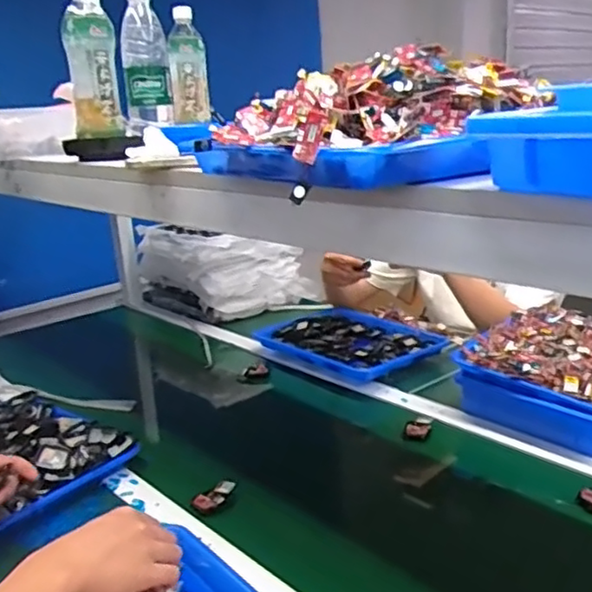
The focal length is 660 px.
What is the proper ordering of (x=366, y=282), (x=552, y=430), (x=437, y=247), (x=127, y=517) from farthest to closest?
(x=366, y=282) → (x=552, y=430) → (x=127, y=517) → (x=437, y=247)

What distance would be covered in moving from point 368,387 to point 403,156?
28.40 inches

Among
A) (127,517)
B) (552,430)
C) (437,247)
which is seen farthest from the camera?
(552,430)

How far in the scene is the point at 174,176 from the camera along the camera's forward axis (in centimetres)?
64.8

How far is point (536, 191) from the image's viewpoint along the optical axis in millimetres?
357

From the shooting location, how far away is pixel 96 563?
0.548 metres

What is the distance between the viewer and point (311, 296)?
5.224ft

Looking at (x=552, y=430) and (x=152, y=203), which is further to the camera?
(x=552, y=430)

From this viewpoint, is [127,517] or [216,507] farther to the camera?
[216,507]

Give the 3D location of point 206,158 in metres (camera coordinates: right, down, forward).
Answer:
(-0.071, -0.110, 0.531)

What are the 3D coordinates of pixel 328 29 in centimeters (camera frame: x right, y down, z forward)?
(12.6, -104.0, 259.7)

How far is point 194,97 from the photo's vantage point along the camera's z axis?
1077 mm

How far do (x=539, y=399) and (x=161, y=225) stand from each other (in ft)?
3.177

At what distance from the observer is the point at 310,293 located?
1.591 m

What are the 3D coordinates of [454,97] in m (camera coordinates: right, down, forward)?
(0.109, -0.136, 0.451)

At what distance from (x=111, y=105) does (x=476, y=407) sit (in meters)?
0.649

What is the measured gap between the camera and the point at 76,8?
80.7 cm

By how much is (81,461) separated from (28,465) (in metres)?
0.099

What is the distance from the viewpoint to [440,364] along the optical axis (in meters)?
1.185

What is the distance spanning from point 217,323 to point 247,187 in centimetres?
90.9

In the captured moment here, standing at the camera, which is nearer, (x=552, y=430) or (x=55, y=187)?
(x=552, y=430)

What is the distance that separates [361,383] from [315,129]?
2.470ft

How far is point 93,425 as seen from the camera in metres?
0.934
